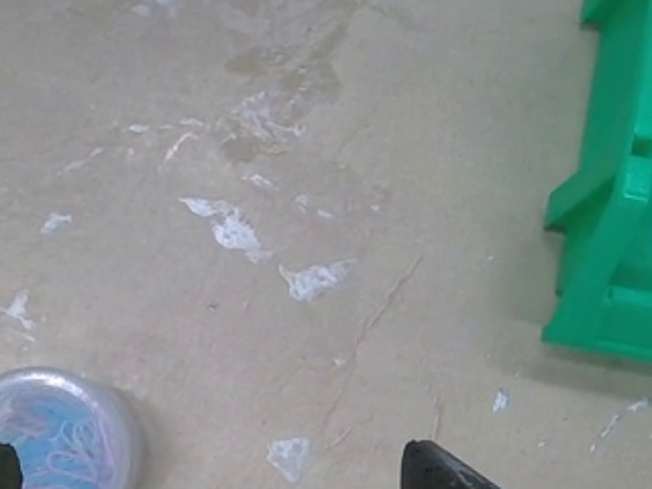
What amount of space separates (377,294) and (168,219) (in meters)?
0.090

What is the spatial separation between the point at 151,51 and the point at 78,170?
0.196 feet

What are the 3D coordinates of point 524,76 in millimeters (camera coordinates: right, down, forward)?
(82, -69, 347)

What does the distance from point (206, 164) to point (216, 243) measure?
0.034 metres

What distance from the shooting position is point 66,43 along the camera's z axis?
1.107 ft

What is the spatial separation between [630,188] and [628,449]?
0.115 meters

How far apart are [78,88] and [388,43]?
132mm

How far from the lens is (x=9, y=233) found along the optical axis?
0.316 metres

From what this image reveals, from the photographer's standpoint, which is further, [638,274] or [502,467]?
[638,274]

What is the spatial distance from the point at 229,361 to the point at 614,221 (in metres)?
0.147

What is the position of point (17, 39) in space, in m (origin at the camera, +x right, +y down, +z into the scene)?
(-0.132, -0.087, 0.337)

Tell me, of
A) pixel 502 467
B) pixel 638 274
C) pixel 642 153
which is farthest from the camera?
pixel 638 274

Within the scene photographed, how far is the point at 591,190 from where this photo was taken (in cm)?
28.1

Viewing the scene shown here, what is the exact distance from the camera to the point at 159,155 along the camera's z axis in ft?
1.076

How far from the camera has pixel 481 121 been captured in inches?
13.44

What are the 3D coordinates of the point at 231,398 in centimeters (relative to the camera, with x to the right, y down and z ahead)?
(-3.7, 6.0, 30.6)

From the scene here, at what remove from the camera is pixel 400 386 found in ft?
1.022

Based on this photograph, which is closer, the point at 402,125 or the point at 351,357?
the point at 351,357

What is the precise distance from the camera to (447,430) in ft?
1.012

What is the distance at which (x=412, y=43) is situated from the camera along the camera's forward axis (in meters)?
0.348

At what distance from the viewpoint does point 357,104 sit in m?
0.339

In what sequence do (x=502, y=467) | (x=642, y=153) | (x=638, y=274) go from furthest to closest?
(x=638, y=274)
(x=502, y=467)
(x=642, y=153)
